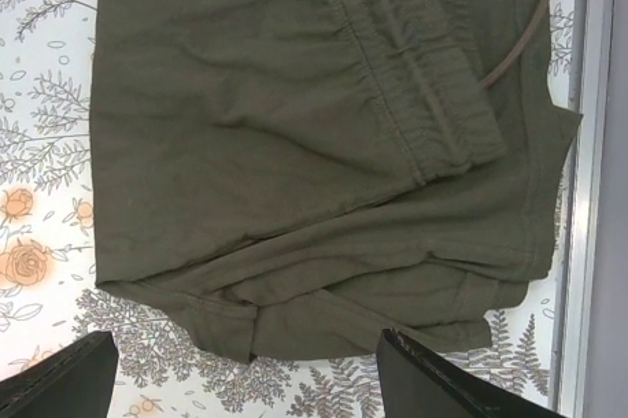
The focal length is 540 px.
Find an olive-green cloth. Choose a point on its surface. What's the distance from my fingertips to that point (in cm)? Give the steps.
Where the fingertips would meet: pixel (245, 342), depth: about 14.9 cm
Olive-green cloth: pixel (314, 181), depth: about 31.0 cm
Forward = object depth - fingertip depth = 31.0 - 14.9 = 16.1 cm
Right of the fingertips: about 3.8 cm
Down from the fingertips: about -7.2 cm
Straight-line distance = sqrt(forward^2 + right^2 + down^2) = sqrt(16.1^2 + 3.8^2 + (-7.2)^2) = 18.0 cm
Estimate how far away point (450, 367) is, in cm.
11.1
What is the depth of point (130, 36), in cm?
31.4
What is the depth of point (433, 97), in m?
0.283
